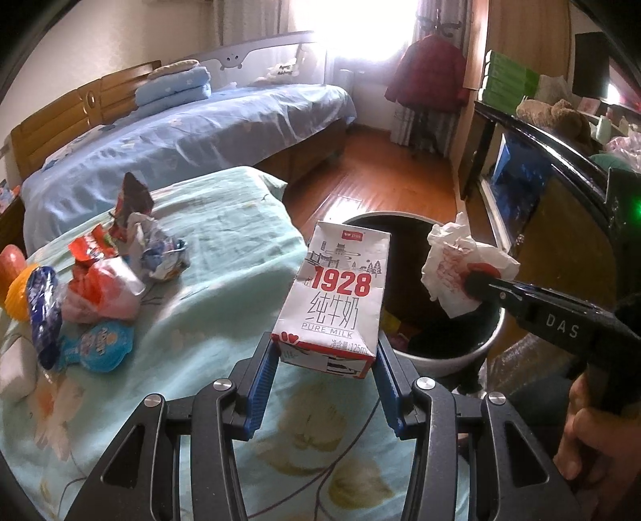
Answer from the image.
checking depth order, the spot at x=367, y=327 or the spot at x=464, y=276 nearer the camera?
The spot at x=367, y=327 is nearer.
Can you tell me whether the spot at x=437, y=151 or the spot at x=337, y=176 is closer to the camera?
Pretty sure it's the spot at x=337, y=176.
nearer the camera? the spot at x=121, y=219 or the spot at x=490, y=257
The spot at x=490, y=257 is closer to the camera.
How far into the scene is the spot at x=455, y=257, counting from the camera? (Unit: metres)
The camera is 0.158 m from the spot at x=455, y=257.
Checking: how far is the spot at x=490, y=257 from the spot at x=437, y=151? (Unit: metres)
I get 2.260 m.
